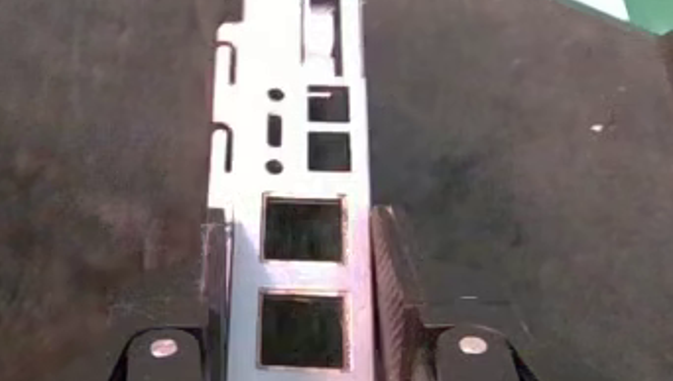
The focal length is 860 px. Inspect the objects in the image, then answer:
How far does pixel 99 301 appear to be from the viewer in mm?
159

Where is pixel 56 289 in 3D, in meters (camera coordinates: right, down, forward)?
(-0.052, 0.018, 0.154)

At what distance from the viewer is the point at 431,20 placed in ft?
0.849

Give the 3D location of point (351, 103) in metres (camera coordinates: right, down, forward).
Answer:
(0.002, -0.017, 0.174)

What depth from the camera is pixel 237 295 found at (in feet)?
0.497

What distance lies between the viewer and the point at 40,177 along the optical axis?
6.34 inches

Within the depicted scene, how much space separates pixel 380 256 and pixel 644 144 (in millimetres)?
180

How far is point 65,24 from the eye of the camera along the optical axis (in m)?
0.179

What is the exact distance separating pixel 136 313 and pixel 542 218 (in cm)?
15.6

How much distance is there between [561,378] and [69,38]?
12.1 centimetres

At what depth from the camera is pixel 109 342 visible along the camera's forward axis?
11.9 centimetres

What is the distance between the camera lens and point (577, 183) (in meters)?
0.271

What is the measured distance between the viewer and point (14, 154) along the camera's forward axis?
159mm

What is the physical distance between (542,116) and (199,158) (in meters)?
0.128

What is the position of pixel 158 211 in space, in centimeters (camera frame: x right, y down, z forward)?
(-3.7, 0.4, 17.5)

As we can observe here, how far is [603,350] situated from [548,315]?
0.022m

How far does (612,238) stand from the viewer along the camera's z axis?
0.888ft

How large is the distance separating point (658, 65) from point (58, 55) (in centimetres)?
23.2
